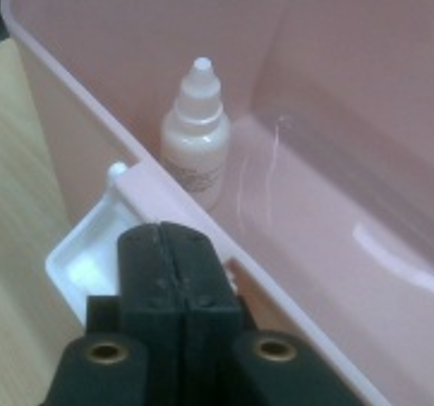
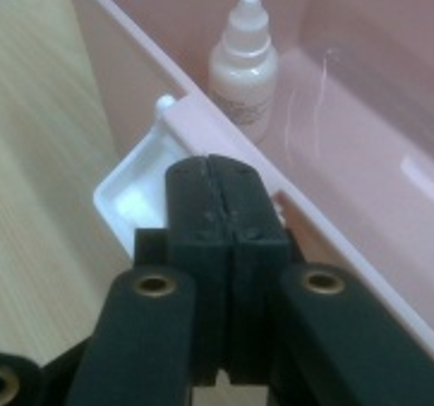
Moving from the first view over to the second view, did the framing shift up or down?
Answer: Down.
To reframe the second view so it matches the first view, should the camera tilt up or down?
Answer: Up.
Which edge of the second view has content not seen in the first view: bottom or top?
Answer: Bottom.
